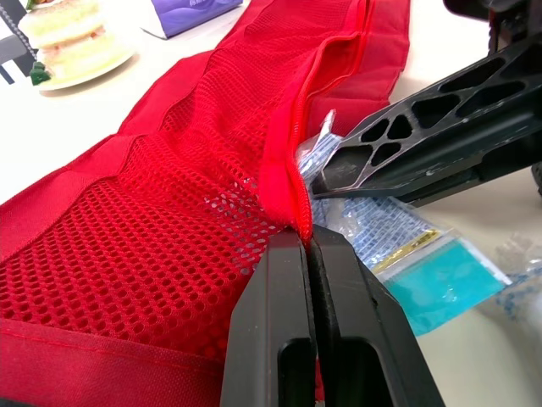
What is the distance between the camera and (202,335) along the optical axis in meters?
0.085

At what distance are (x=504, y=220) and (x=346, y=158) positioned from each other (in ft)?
0.235

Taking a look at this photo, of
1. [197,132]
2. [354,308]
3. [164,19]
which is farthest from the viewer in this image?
[164,19]

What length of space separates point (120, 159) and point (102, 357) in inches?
4.19

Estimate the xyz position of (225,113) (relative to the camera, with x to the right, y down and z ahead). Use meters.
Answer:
(-0.025, -0.048, 0.178)

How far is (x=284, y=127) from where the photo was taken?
130mm

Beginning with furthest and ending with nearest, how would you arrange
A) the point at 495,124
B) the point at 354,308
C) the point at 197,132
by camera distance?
the point at 197,132 → the point at 495,124 → the point at 354,308

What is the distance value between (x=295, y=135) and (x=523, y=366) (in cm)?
10.0

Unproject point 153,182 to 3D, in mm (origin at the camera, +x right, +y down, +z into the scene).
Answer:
(-51, -9, 143)

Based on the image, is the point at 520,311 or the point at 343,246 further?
the point at 520,311

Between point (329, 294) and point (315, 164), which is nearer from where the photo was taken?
point (329, 294)

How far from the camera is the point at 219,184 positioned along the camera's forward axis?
0.133m

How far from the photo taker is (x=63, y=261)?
0.111 meters

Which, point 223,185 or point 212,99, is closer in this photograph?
point 223,185

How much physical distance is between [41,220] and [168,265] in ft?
0.235

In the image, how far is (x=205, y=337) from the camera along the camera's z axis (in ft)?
0.280

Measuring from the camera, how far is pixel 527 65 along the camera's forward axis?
0.293ft

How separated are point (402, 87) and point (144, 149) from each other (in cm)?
15.5

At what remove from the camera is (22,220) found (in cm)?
13.9

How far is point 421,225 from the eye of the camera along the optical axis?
10.1cm

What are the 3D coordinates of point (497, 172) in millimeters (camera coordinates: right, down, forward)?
(68, -9, 100)

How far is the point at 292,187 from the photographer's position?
0.104 m

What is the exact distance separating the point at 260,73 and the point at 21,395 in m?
0.192
